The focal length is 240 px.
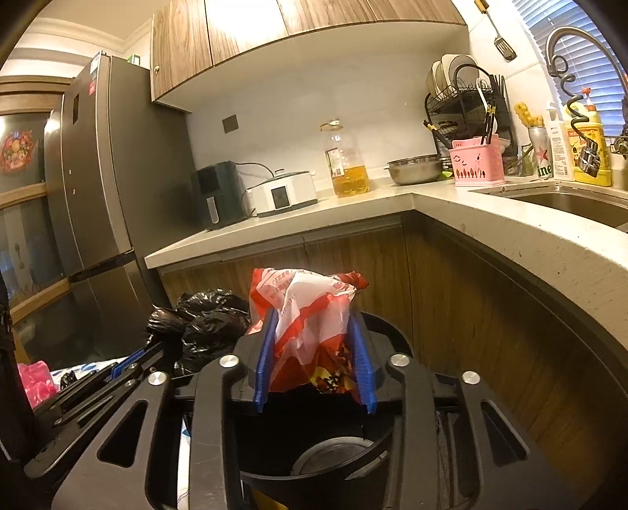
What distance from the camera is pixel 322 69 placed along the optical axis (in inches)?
39.47

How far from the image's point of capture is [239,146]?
3.878 ft

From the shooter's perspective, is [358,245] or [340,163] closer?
[358,245]

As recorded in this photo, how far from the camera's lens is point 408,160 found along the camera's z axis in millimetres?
903

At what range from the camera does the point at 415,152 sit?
3.555 ft

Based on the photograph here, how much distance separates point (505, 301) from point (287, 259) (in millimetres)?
600

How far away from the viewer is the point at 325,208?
2.248 ft

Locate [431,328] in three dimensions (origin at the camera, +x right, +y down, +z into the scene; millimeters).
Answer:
(389, 233, 698)

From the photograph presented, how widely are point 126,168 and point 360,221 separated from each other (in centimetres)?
92.7

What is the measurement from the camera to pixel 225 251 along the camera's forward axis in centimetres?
76.4

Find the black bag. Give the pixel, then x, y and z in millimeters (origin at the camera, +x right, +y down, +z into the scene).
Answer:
[212,318], at (-60, 37, 135)

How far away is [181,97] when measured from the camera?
913mm

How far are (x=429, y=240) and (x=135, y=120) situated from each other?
1257 mm

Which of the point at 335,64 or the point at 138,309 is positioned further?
the point at 335,64

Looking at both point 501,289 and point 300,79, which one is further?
point 300,79

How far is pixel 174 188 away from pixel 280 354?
1217 mm

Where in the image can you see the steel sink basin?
[569,200]

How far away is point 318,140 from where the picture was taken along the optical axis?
112.9cm

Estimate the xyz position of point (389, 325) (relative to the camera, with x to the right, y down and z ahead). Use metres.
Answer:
(0.080, 0.071, 0.236)
